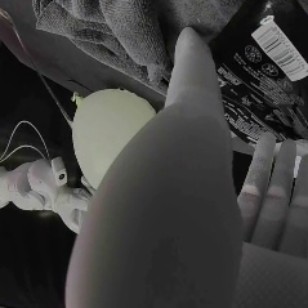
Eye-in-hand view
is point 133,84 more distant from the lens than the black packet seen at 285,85 yes
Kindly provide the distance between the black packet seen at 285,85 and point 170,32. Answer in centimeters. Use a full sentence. A string stretched from the black packet seen at 285,85 to point 170,32 would measure 7 cm.
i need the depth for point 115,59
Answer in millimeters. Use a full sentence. Point 115,59 lies at roughly 163 mm from the camera.
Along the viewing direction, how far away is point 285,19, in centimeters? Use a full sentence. In this image, the depth of point 285,19 is roughly 5 cm.
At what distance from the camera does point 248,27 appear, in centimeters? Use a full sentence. Point 248,27 sits 7 cm from the camera.
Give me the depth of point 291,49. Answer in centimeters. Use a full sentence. Relative to the camera, point 291,49 sits at a depth of 6 cm.
